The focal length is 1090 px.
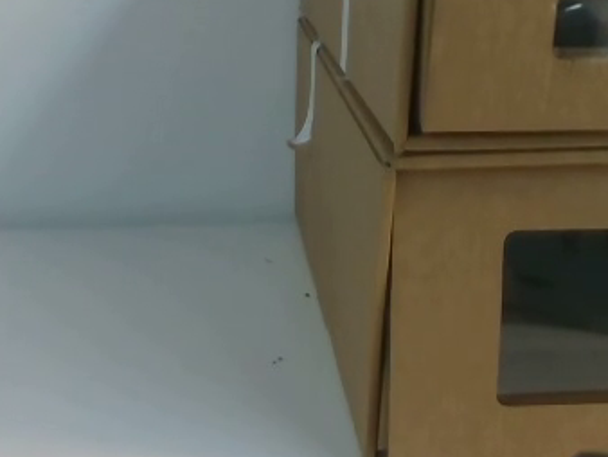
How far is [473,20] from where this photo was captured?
1.268ft

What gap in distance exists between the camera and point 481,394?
44.2 centimetres

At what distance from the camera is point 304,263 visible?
2.275 feet

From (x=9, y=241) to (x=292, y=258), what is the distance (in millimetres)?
189

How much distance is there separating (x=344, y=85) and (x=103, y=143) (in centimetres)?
26.2

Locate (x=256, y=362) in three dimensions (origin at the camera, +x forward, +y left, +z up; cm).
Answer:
(56.2, 2.5, -7.0)

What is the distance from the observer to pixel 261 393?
1.738 ft

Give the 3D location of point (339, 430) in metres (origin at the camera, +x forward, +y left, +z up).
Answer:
(0.498, -0.016, -0.093)

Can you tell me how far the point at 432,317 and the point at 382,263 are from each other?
0.096 ft

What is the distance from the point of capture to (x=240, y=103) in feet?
2.417

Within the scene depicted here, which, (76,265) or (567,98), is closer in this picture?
(567,98)

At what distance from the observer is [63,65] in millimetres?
707

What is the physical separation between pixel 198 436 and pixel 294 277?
0.648ft

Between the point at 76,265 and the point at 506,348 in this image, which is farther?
the point at 76,265

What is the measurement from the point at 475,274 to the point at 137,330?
236mm

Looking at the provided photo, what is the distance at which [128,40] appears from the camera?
2.322 ft

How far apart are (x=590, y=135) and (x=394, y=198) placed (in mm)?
73

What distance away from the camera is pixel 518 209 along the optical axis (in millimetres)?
417

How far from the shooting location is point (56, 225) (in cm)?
74.9

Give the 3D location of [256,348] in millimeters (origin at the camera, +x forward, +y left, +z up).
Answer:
(578, 25, -64)

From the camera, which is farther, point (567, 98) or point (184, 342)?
point (184, 342)
